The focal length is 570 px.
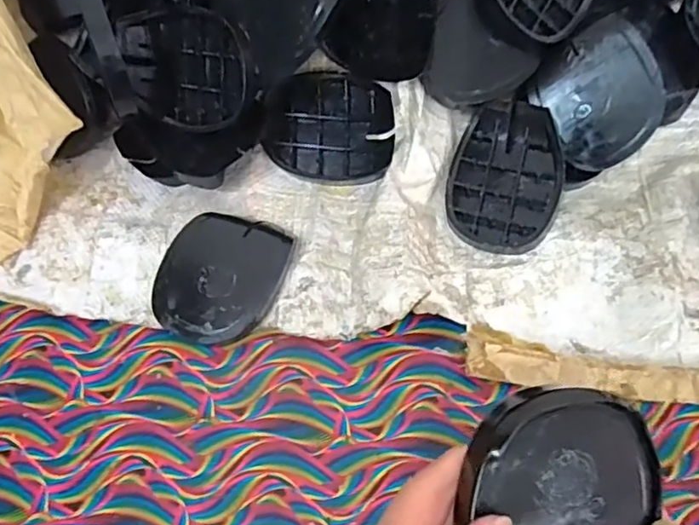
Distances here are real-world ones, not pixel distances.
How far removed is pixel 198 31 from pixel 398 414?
13.05 inches

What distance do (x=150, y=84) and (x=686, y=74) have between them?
0.438m

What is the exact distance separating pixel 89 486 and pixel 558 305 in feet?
1.216

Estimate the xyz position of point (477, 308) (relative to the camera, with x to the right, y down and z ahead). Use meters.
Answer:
(0.097, 0.038, 0.447)

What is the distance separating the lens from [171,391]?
415mm

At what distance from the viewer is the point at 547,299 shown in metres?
0.449

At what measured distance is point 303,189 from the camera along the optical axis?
504 millimetres

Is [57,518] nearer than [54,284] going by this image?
Yes

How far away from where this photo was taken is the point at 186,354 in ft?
1.409

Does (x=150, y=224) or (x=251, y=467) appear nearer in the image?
(x=251, y=467)

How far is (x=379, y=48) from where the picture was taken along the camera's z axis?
18.65 inches

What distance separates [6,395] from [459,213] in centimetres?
38.2

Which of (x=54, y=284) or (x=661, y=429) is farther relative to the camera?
(x=54, y=284)

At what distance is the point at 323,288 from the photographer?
0.451m

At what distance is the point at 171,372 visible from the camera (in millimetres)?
421

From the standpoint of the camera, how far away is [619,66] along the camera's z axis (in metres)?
0.471

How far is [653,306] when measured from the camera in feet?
1.451

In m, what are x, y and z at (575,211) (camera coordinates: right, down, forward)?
(0.183, -0.039, 0.486)

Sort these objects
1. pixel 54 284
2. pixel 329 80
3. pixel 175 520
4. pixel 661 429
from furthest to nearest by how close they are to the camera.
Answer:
pixel 329 80
pixel 54 284
pixel 661 429
pixel 175 520

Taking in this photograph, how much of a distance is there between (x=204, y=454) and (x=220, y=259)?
0.479 feet

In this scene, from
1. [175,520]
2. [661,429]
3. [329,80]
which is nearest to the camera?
[175,520]

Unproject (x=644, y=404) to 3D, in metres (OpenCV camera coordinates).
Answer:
(0.213, 0.104, 0.418)

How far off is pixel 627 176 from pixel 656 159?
2.8cm
